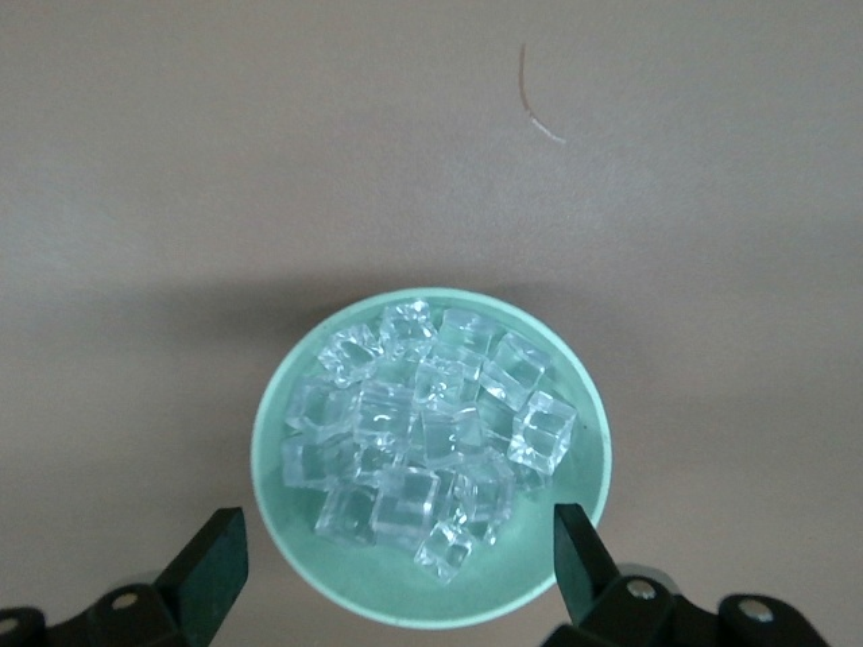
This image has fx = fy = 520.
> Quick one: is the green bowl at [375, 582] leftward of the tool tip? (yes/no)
yes
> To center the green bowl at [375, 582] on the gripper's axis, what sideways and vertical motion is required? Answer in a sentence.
Move the gripper 1.3 cm left and 5.2 cm down.
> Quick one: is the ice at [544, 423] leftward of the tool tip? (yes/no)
no
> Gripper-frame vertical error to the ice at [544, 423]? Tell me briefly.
1.5 cm up.
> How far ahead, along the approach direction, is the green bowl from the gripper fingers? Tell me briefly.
4.5 cm or so.
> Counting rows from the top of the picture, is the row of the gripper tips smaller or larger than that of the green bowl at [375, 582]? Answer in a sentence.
The row number is smaller for the gripper tips.
